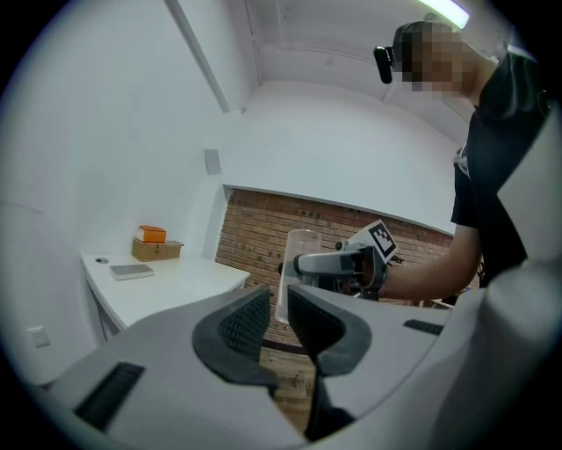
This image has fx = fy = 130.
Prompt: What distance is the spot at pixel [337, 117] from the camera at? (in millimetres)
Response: 1106 millimetres

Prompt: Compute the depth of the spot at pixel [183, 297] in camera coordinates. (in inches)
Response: 14.7 inches

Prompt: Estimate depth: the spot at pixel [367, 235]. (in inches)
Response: 7.4 inches

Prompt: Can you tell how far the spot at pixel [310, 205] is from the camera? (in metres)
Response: 1.159 metres

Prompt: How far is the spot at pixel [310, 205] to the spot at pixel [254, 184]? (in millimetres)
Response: 521 millimetres

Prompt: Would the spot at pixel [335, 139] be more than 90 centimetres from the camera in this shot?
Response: yes

